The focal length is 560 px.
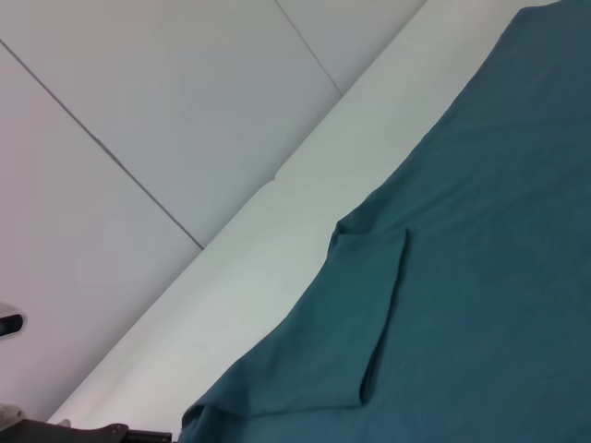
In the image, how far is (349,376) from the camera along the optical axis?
1.362 ft

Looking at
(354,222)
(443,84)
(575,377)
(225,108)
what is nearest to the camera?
(575,377)

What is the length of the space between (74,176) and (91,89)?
4.98 inches

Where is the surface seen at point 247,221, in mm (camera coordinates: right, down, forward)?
(-81, -3, 848)

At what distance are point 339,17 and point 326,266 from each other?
2.042 ft

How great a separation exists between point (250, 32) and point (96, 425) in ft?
2.067

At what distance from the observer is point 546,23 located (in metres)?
0.663

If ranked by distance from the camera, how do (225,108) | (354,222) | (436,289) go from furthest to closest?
1. (225,108)
2. (354,222)
3. (436,289)

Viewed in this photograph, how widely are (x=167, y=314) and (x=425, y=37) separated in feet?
2.005

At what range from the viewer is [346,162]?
0.761m

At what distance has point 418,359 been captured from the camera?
38.9 cm

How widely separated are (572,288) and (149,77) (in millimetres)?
684

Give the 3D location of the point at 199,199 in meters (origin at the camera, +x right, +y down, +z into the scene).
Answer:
(-0.164, -0.039, 0.897)

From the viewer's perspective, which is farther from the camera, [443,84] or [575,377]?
[443,84]

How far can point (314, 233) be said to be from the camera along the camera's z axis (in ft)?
2.172

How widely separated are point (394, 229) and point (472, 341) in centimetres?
18.1

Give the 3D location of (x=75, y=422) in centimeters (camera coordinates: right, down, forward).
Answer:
(-28.1, 24.7, 70.3)

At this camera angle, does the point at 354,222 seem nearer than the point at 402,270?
No

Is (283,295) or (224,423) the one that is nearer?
(224,423)

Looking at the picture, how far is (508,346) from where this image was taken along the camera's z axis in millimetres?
348

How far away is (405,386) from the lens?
378mm

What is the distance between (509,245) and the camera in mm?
415

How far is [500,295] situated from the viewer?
384 mm
